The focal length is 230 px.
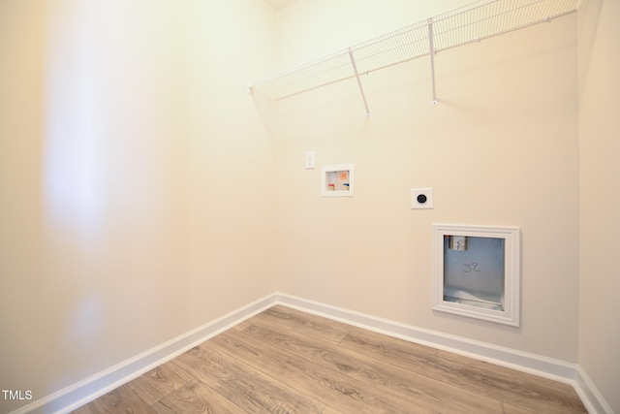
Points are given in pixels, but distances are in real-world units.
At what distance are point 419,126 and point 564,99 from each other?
2.07 ft

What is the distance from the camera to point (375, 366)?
1.26 m

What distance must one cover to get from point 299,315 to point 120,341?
1105 millimetres

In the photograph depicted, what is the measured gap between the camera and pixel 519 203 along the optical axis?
3.98ft

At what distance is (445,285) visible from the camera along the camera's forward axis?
1427 mm

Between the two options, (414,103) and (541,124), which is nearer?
(541,124)

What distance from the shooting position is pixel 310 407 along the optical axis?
3.31 feet

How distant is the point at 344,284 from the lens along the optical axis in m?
1.74

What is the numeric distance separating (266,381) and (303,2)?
8.70ft

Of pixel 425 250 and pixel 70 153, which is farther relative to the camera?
pixel 425 250

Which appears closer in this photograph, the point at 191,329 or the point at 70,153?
the point at 70,153

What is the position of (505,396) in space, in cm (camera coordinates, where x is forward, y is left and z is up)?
(105, -88, -86)

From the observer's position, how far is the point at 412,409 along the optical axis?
3.26ft

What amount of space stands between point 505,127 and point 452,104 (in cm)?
30

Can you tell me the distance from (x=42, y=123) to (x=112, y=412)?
1228 millimetres

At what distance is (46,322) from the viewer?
0.95 m

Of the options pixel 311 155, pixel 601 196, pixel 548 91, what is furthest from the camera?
pixel 311 155

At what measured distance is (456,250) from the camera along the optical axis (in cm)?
139

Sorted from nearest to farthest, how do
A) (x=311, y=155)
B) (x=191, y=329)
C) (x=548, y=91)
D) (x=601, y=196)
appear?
1. (x=601, y=196)
2. (x=548, y=91)
3. (x=191, y=329)
4. (x=311, y=155)

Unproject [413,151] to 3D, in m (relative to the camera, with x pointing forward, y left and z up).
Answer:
(1.46, -0.65, 0.35)

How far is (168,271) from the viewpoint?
1336 millimetres

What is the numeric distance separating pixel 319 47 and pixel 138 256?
1.88 metres

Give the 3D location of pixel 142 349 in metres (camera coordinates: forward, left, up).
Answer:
(1.23, 0.88, -0.75)
